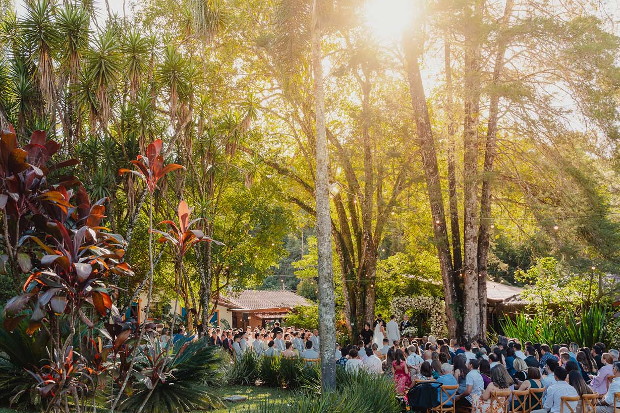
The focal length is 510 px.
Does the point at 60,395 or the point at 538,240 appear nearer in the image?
the point at 60,395

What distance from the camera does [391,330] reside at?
19070 mm

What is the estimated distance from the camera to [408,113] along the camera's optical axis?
58.5ft

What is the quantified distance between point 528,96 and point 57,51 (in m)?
12.6

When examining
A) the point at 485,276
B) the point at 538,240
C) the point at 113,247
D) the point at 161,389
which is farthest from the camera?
the point at 485,276

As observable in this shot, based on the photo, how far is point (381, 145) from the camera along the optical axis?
1973cm

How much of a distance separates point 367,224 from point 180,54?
383 inches

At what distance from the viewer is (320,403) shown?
22.0 feet

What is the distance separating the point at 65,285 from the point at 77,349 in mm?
1459

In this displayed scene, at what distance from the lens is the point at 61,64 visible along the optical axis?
47.6 feet

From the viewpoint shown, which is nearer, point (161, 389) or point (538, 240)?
point (161, 389)

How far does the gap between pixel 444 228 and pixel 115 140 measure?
10619 mm

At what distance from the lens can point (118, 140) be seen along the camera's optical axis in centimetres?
1580

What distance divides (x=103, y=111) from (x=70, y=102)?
6.26 ft

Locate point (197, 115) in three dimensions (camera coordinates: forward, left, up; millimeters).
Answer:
(18893, 4215, 3409)

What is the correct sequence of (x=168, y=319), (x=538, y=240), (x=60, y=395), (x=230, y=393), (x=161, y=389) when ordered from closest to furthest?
(x=60, y=395), (x=161, y=389), (x=230, y=393), (x=538, y=240), (x=168, y=319)

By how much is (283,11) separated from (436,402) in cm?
848

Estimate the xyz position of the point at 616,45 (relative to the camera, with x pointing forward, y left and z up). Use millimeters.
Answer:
(12480, -7309, 3837)

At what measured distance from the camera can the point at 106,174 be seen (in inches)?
586

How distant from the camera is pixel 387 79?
20.3m

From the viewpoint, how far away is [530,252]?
16126mm

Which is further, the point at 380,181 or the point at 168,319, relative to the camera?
the point at 168,319

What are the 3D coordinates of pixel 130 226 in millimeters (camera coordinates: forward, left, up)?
(14257, 5117, -564)
